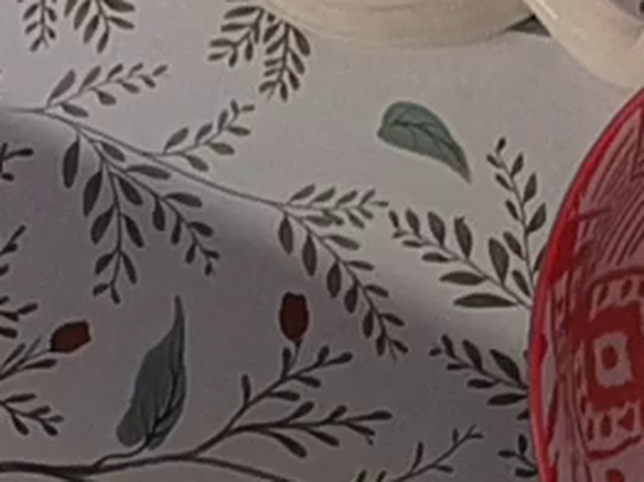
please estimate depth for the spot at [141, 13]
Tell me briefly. Around 19.5 centimeters.
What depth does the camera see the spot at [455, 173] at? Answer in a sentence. Its depth is about 18.0 centimeters.
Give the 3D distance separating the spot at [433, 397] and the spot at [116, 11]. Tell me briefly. Roughly 11.8 centimeters.
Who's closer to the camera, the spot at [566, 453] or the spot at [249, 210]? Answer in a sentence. The nearer one is the spot at [566, 453].
